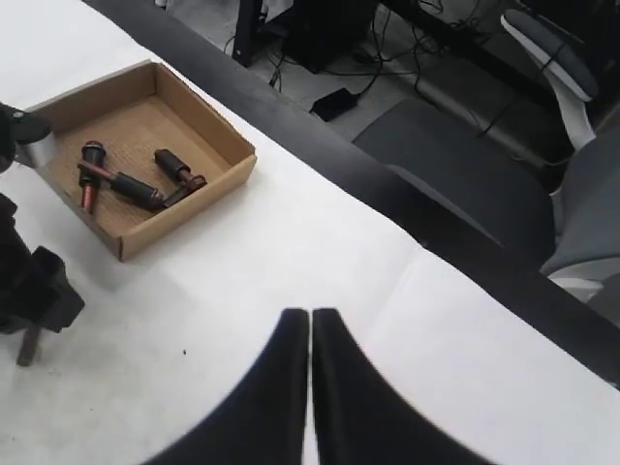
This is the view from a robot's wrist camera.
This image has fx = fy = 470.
<question>the depth at the surface at 432,308? No need to be exact.</question>
<answer>About 0.46 meters.</answer>
<question>please estimate depth for the cardboard box located at 185,219
No need to be exact.</question>
<answer>The camera is 0.43 meters from the cardboard box located at 185,219.</answer>
<question>From the camera's point of view, is the surface at 504,363 or the surface at 195,334 farther away?</question>
<answer>The surface at 504,363 is more distant.</answer>
<question>Looking at this photo, what's the depth of the surface at 390,280? No need to be exact.</question>
<answer>Its depth is about 0.47 meters.</answer>
